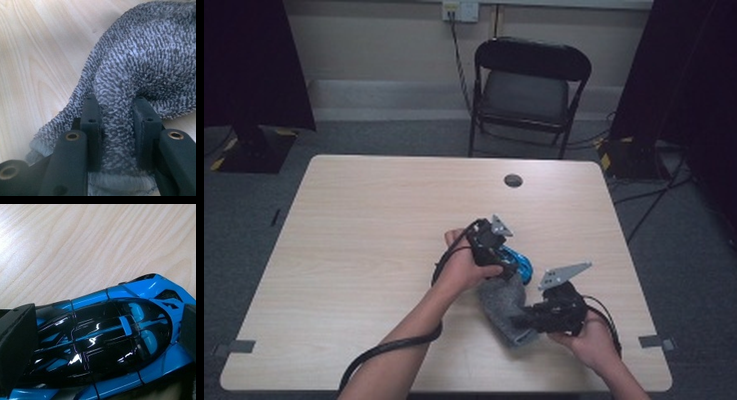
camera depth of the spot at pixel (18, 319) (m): 0.07
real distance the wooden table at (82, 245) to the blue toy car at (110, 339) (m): 0.11
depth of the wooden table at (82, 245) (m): 0.17
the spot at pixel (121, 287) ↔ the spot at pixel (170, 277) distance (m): 0.06
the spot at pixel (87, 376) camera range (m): 0.09
